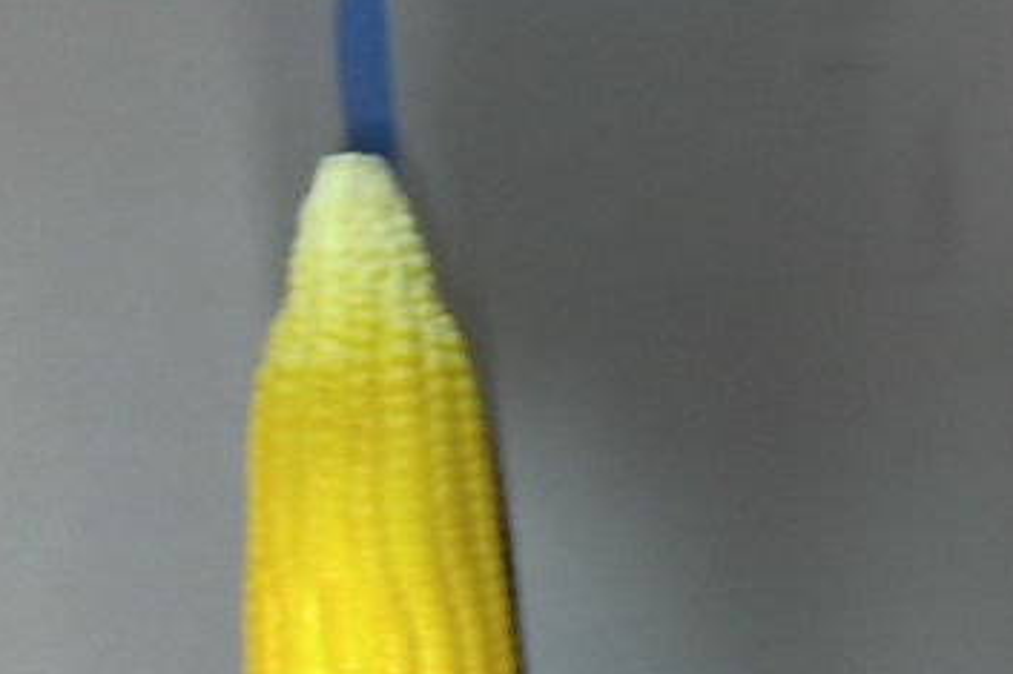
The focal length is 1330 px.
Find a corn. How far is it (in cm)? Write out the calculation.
Pixel: (380, 649)
Endpoints: (248, 634), (511, 618)
Apparent size = sqrt((511 - 248)^2 + (634 - 618)^2) = 263 px
Actual size ≈ 5.0 cm
Depth = focal length * actual size / apparent size = 1330 * 5.0 / 263 = 25.3 cm
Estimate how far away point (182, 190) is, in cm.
24.9
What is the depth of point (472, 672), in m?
0.25
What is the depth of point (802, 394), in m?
0.27
